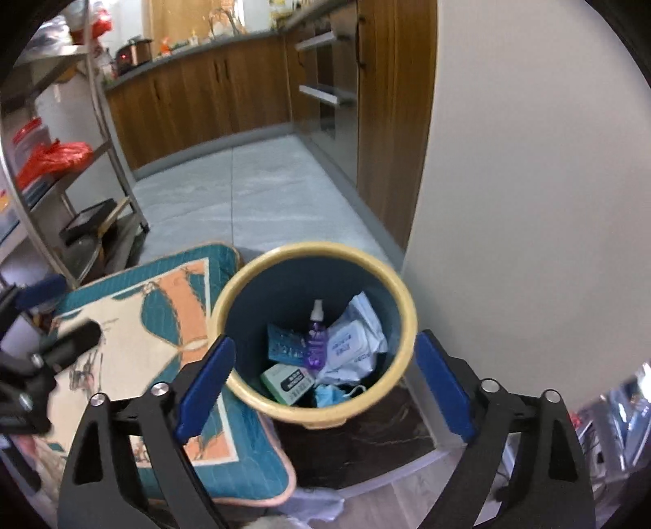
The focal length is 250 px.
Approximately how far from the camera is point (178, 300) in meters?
0.356

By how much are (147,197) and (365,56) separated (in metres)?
1.336

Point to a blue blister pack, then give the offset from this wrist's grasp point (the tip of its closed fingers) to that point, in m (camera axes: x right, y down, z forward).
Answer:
[285, 344], offset (-0.074, 0.097, 0.297)

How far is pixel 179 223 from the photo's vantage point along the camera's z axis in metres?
0.920

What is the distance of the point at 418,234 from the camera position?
0.320 meters

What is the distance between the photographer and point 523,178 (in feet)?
0.466

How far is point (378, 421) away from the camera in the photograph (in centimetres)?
42.5

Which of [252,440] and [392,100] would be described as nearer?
[252,440]

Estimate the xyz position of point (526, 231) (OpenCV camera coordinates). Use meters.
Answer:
(0.163, -0.031, 0.155)

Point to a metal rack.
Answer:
(94, 95)

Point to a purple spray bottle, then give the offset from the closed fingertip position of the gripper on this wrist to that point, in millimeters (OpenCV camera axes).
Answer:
(316, 340), offset (-19, 91, 304)

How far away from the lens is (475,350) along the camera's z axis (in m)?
0.250

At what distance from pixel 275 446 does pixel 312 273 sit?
26.8 cm

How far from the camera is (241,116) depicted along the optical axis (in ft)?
4.435

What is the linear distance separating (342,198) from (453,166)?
75.9 centimetres

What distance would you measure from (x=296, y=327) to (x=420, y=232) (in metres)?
0.301

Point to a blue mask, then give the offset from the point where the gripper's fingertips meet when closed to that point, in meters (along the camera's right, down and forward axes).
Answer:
[328,396], offset (0.001, 0.174, 0.248)

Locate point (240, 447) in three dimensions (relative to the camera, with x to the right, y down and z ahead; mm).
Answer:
(-95, 198, 215)

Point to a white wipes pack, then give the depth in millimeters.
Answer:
[350, 342], 398 millimeters

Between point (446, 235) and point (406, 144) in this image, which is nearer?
point (446, 235)

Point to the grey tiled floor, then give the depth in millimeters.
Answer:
(252, 195), 1010 millimeters

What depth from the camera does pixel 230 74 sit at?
1.112 metres

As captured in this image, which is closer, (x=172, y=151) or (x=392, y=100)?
(x=392, y=100)
